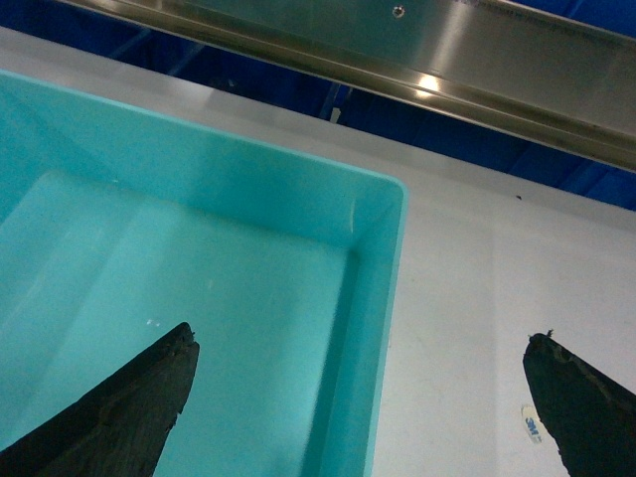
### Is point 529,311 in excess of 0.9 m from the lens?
No.

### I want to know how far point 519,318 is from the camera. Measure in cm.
~35.2 cm.

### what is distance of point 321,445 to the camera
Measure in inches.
~10.9 in.

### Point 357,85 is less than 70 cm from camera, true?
Yes.

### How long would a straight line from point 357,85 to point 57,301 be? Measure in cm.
~29.9 cm.

